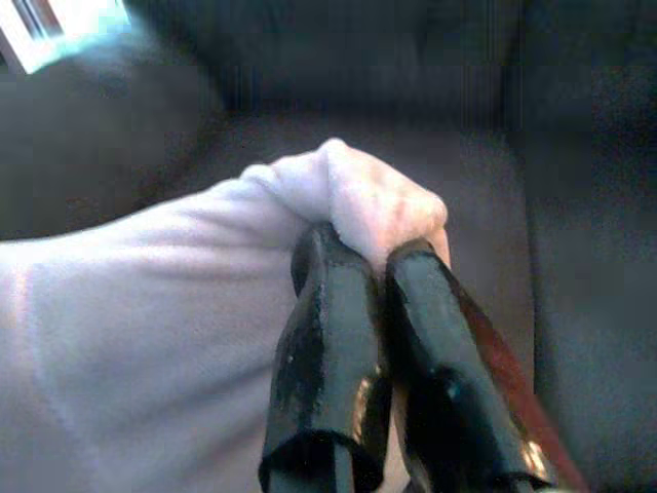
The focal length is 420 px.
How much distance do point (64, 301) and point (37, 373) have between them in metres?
0.017

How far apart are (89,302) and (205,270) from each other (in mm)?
28

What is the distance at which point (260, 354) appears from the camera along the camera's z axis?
0.321 ft

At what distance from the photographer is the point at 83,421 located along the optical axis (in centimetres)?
9.3

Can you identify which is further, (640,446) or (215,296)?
(640,446)

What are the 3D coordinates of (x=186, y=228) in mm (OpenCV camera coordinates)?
(-36, -4, 107)

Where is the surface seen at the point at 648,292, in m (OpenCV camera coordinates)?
(0.317, 0.046, 0.401)

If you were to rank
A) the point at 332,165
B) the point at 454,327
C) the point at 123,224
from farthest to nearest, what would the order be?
the point at 123,224, the point at 332,165, the point at 454,327

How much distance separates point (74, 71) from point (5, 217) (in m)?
0.229

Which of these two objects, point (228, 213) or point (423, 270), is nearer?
point (423, 270)

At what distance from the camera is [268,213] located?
0.342 feet

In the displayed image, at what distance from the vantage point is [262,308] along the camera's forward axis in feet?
0.338

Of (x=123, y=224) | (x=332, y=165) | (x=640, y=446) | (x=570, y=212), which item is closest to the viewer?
(x=332, y=165)

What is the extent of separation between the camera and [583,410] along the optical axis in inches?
13.97

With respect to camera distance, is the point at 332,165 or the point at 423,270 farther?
the point at 332,165

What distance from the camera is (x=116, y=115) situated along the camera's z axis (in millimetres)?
528

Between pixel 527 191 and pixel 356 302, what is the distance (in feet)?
1.743

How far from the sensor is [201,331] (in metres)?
0.100

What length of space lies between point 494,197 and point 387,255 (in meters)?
0.476

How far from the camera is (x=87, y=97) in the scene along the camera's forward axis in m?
0.511

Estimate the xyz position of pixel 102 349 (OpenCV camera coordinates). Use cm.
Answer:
(-5.2, 2.4, 9.6)

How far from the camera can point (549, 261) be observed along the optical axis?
1.454 feet
